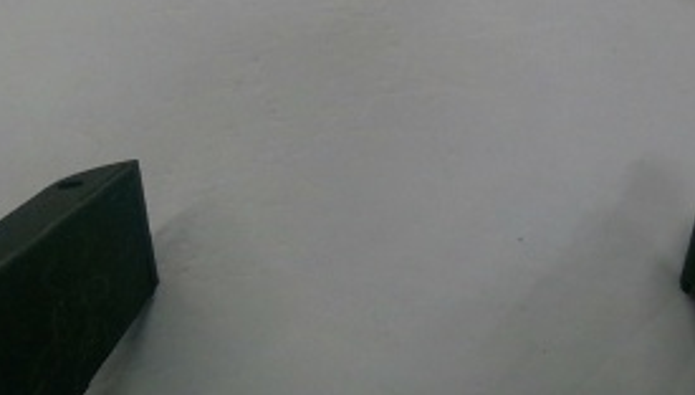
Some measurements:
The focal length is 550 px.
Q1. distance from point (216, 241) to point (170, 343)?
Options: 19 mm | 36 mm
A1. 19 mm

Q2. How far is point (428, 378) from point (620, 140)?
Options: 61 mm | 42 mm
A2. 61 mm

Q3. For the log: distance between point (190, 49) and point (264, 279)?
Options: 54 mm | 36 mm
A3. 54 mm

